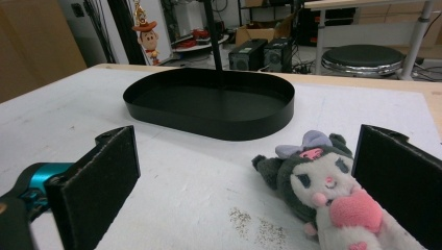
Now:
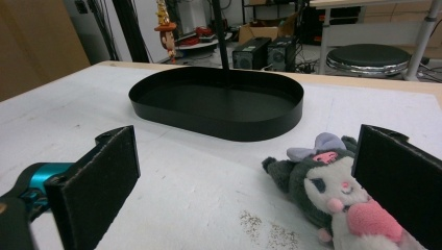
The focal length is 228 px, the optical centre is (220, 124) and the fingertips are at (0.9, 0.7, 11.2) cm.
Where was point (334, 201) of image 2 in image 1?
[318, 195]
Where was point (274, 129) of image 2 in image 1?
[266, 128]
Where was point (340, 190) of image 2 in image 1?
[324, 184]
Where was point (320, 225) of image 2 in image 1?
[306, 220]
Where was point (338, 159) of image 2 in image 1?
[323, 155]
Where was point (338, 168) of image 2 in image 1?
[322, 163]
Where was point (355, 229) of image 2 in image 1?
[337, 221]
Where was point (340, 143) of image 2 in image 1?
[326, 140]
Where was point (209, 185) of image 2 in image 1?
[200, 184]
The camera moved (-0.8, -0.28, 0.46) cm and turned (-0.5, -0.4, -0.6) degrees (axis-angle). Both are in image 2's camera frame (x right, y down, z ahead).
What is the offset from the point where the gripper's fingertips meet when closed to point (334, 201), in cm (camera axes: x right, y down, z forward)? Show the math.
Match in image 1: (318, 195)
Lens distortion: small
Without the rotation = (318, 195) rotated by (0.5, 0.4, 0.6) degrees = (319, 194)
Shift in x = 319 − 334 = -15 px
Pixels from centre = 319 − 220 = 99 px
Depth = (focal length × move right − pixels from centre × move ahead) ÷ shift = (228 × (-0.8) − 99 × 0.46) ÷ (-15) = (-182.4 − 45.54) ÷ (-15) = -227.94 ÷ (-15) = 15.2 cm
Right of the camera = (x − centre x) × depth ÷ focal length = (334 − 220) × 15.2 ÷ 228 = 7.6 cm
Down from the camera = (y − centre y) × depth ÷ focal length = (201 − 124) × 15.2 ÷ 228 = 5.1 cm
Offset = (right, down, depth) − fingertips = (7.6, 5.1, 15.2) − (0.9, 0.7, 11.2) = (6.7, 4.4, 4.0) cm
Between the fingers? no
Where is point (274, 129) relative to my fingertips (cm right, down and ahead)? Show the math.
Match in image 1: (266, 128)
Lens distortion: small
Without the rotation = (266, 128) rotated by (0.5, 0.4, 0.6) degrees = (268, 127)
Shift in x = 268 − 274 = -6 px, too small to triangulate
Estimated depth ≈ 27.5 cm
Right of the camera = (x − centre x) × depth ÷ focal length = (274 − 220) × 27.5 ÷ 228 = 6.5 cm
Down from the camera = (y − centre y) × depth ÷ focal length = (129 − 124) × 27.5 ÷ 228 = 0.6 cm
Offset = (right, down, depth) − fingertips = (6.5, 0.6, 27.5) − (0.9, 0.7, 11.2) = (5.6, -0.1, 16.3) cm
Between the fingers? no
